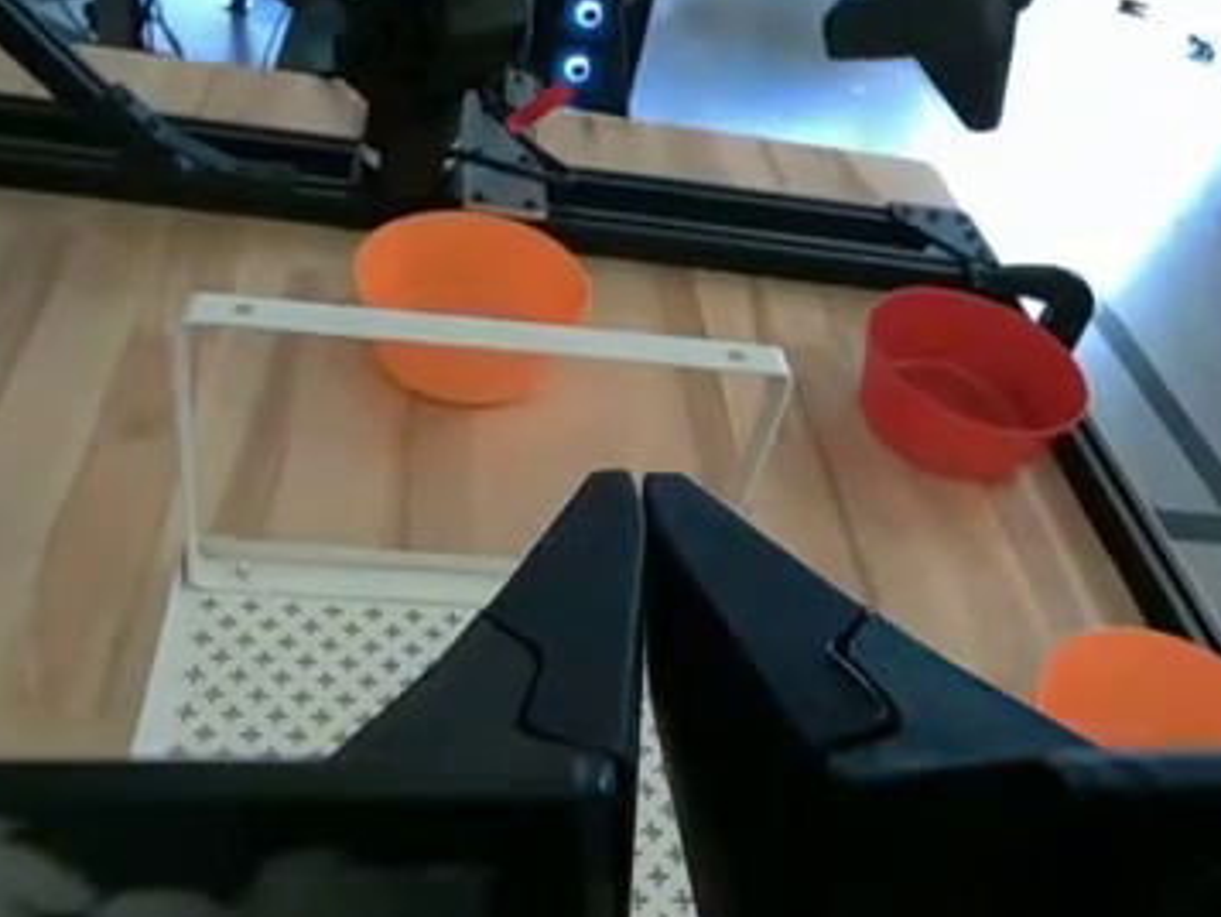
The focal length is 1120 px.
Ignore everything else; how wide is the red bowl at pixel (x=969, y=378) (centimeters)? Approx. 11.8 centimeters.
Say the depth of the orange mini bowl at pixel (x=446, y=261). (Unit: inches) Approx. 23.3 inches.
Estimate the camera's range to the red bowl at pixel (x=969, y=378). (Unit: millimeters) Approx. 635 millimeters.
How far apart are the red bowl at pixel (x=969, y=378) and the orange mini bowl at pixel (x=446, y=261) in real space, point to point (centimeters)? Approx. 30.4 centimeters.
